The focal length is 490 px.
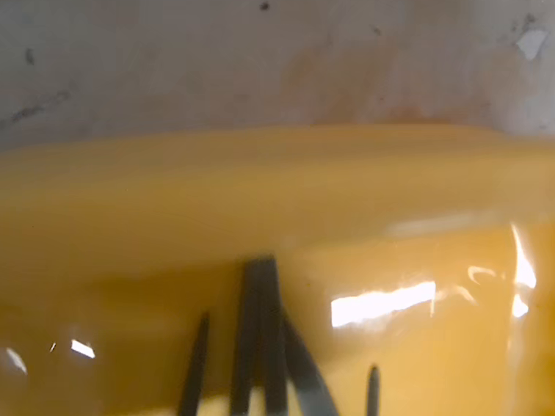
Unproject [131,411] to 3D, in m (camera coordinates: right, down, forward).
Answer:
(-0.028, 0.039, 0.111)

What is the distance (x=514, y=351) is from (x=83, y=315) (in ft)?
0.331

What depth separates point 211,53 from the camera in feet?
0.308

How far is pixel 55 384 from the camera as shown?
107 mm

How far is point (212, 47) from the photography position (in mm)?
93

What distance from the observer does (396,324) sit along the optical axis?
115mm

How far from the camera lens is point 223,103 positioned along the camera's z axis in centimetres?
9.7

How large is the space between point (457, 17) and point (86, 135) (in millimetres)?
74

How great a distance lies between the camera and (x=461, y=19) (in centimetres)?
9.6

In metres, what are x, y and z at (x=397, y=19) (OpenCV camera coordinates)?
(0.024, -0.036, 0.095)

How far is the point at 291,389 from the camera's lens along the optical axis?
115mm

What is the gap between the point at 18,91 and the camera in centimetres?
9.3

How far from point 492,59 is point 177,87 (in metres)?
0.065

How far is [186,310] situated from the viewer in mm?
106

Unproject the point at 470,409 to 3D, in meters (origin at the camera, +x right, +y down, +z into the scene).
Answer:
(0.052, 0.051, 0.127)

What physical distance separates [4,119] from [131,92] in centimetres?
2.0

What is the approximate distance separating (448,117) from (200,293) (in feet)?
0.206

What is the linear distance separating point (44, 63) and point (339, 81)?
51 millimetres
